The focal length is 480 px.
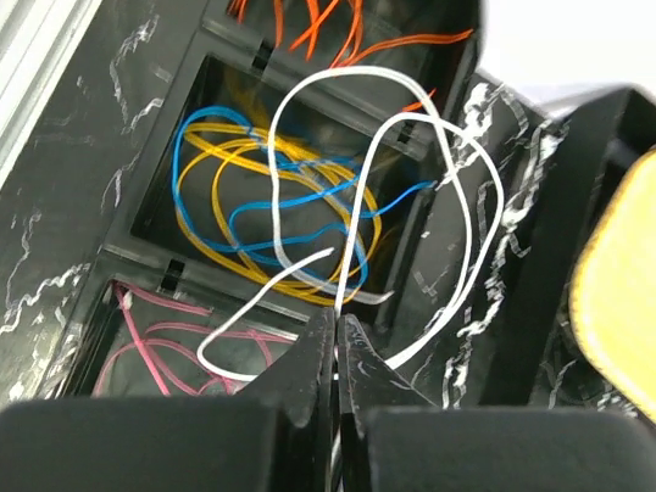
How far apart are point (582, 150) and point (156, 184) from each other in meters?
0.308

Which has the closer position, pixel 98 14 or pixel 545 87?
pixel 98 14

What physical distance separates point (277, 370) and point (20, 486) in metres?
0.065

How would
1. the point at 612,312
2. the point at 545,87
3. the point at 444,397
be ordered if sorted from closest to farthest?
the point at 444,397 < the point at 612,312 < the point at 545,87

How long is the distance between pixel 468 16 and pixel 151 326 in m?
0.295

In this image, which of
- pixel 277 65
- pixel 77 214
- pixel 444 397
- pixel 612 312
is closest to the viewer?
pixel 444 397

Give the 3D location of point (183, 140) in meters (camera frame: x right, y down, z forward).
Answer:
(-0.092, -0.067, 0.308)

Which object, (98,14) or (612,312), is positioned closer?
(98,14)

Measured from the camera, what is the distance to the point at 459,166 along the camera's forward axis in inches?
14.94

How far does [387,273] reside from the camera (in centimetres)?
30.7

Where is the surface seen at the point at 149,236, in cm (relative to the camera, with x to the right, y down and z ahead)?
(-11.0, -0.6, 29.8)

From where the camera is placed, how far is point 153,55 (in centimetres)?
31.0

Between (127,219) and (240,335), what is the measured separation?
0.118 m

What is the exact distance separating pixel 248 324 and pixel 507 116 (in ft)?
0.954

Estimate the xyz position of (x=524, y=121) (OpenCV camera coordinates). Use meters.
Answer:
(0.169, -0.107, 0.404)

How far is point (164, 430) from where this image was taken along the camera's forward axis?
33 millimetres

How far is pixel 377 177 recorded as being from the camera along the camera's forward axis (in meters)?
0.327

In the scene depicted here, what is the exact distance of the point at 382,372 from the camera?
0.307 feet

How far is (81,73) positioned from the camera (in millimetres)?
296

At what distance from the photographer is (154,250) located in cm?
22.7

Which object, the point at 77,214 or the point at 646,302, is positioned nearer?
the point at 77,214

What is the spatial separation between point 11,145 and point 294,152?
0.547 feet

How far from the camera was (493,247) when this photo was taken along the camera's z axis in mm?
384
